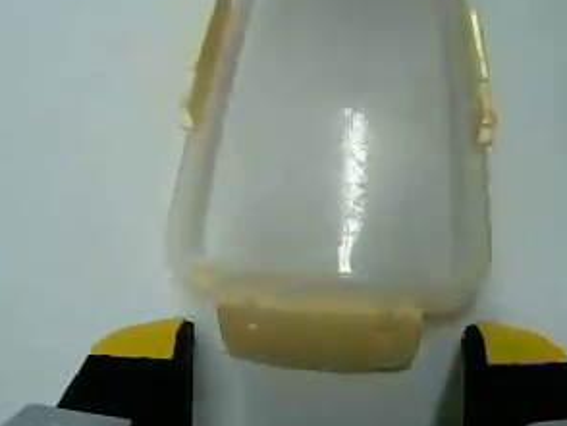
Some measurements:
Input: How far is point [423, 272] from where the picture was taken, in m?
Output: Roughly 0.133 m from the viewpoint.
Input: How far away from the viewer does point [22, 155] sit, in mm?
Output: Somewhere near 173 mm.
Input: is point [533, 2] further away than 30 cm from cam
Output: no
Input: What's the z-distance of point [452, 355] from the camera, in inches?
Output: I'd say 4.9 in.
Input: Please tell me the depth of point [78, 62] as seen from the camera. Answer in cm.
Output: 18.3 cm, roughly.
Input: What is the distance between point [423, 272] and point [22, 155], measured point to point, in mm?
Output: roughly 188 mm
